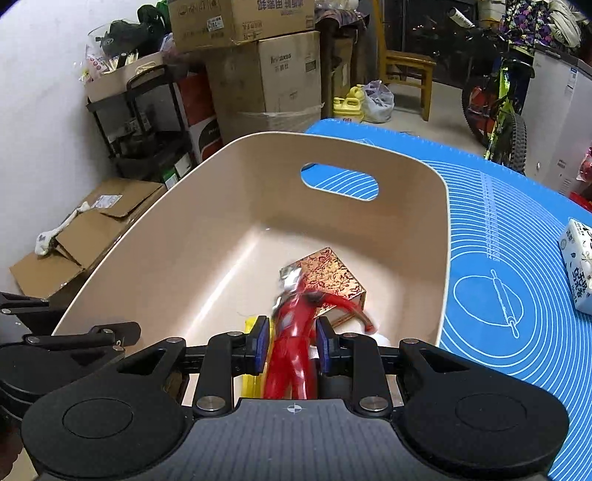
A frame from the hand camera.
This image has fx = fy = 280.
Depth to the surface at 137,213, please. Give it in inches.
30.0 in
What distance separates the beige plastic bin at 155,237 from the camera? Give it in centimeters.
19.8 cm
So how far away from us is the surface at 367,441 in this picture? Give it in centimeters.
4.5 cm
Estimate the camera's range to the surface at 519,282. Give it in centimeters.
25.6 cm
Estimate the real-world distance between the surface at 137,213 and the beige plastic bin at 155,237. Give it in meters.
0.695 m
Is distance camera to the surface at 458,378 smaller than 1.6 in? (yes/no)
no
